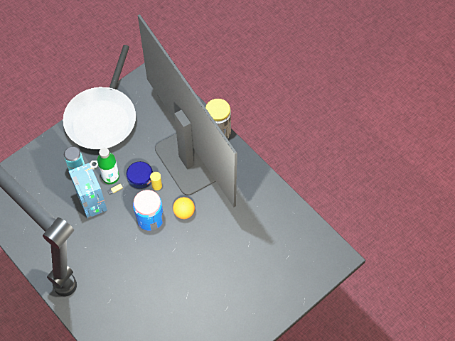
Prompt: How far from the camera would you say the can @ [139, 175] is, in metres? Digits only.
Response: 2.68

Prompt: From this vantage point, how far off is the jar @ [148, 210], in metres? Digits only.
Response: 2.52

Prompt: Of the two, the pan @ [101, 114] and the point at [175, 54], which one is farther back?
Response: point at [175, 54]

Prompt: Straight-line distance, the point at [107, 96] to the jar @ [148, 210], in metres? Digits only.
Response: 0.52

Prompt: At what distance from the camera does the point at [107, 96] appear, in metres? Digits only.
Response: 2.84

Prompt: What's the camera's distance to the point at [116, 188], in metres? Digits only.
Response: 2.69

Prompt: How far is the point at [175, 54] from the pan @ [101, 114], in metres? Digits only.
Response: 1.25

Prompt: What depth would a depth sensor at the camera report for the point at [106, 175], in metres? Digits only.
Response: 2.65

